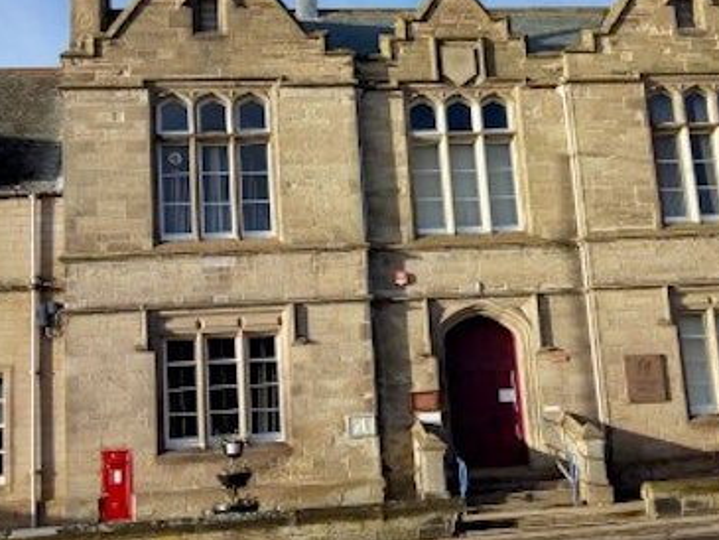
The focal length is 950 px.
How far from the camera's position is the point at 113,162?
17.7 meters

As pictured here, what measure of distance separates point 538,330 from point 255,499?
20.2 ft

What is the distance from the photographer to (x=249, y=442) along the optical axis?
56.8 ft

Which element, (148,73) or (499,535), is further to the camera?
(148,73)

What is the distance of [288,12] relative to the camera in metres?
18.8

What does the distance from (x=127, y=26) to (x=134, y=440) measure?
7.81 meters

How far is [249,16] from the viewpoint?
18653mm

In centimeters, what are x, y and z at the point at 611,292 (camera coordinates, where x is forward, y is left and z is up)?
(1839, -488, -43)

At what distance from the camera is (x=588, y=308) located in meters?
18.4

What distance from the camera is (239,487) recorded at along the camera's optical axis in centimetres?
1613

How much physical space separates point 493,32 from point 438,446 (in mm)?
8703

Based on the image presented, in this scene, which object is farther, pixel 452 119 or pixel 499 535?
pixel 452 119

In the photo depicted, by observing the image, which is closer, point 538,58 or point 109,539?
point 109,539

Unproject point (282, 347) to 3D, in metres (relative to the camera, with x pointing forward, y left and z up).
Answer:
(17.64, 1.42, -1.44)

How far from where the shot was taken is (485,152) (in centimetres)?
1919

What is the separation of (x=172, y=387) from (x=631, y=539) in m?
8.49

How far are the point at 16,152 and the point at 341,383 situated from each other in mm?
8231

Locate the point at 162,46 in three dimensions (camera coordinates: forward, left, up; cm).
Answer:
(1825, 380, 432)

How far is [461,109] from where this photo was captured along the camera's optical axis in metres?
19.3

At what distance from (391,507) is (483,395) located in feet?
17.2

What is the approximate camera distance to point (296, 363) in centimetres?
1740
